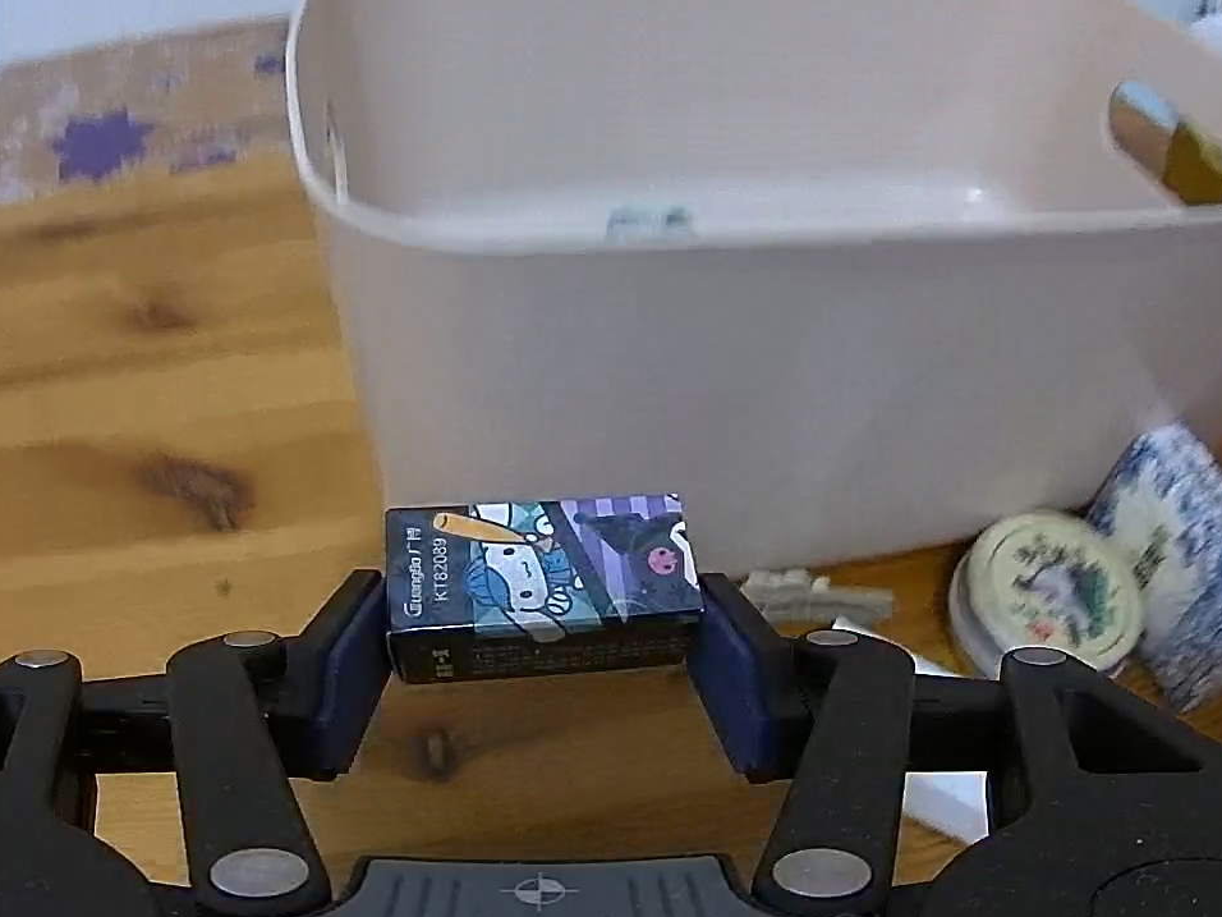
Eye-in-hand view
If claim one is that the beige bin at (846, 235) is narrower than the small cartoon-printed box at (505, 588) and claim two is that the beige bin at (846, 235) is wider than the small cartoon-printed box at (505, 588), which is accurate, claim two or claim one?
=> Claim two.
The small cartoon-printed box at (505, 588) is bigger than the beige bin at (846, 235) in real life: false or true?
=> False.
